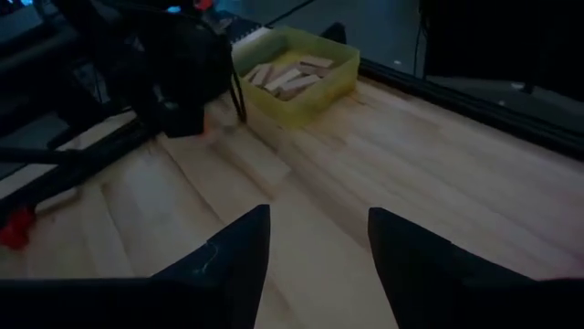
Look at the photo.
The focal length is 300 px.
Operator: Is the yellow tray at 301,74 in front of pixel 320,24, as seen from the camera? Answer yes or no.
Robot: yes
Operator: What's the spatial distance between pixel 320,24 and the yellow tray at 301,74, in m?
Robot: approx 2.469 metres
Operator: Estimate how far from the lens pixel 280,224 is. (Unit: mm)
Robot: I'd estimate 415 millimetres.
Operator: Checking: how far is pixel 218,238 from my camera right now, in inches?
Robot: It's roughly 3.1 inches from the lens.
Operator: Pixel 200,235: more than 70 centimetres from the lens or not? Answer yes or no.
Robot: no
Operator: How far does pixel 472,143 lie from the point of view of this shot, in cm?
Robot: Close to 43.1 centimetres.
